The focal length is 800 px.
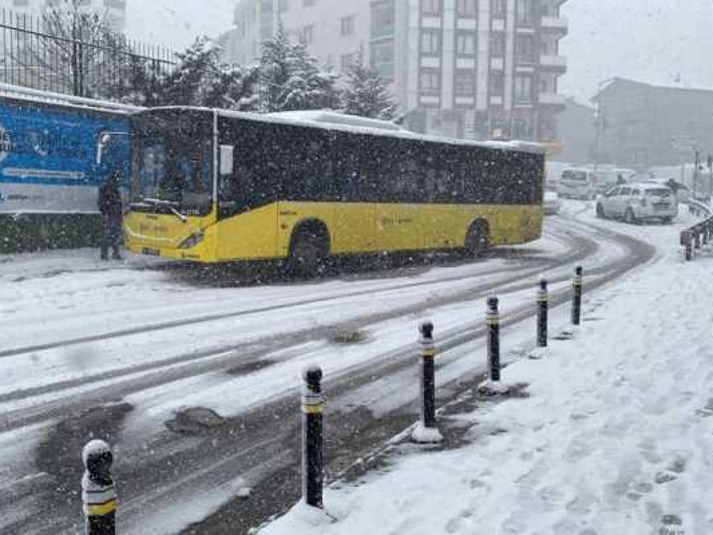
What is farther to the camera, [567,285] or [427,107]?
[427,107]

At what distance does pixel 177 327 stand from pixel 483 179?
13.1 m

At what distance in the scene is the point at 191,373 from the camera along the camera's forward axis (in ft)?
27.3

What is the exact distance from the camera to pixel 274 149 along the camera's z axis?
52.7 ft

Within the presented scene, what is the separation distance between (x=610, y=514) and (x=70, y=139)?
14.8m

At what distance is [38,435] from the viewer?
6204 millimetres

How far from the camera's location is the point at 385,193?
19043 mm

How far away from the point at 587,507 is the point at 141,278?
11635mm

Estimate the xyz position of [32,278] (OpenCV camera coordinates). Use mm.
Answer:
(-5732, 201, 14131)

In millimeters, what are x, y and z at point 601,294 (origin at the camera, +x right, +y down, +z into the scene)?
(4534, 508, 14933)

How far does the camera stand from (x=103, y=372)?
8.27m

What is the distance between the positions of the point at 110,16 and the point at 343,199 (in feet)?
105

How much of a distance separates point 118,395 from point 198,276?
910 cm

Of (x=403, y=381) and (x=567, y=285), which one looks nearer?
(x=403, y=381)

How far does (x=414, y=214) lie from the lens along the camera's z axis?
19960 millimetres

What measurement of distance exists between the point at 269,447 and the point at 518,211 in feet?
60.6

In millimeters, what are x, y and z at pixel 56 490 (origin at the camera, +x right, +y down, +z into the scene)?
(-1931, 1435, 5145)

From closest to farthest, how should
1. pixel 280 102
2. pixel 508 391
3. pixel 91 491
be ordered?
pixel 91 491, pixel 508 391, pixel 280 102

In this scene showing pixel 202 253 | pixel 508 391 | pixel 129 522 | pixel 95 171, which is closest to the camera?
pixel 129 522

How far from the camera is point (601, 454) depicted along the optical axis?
592 cm

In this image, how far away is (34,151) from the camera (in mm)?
16159

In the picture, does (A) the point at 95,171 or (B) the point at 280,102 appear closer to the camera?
(A) the point at 95,171

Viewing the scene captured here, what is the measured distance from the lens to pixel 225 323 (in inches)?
445
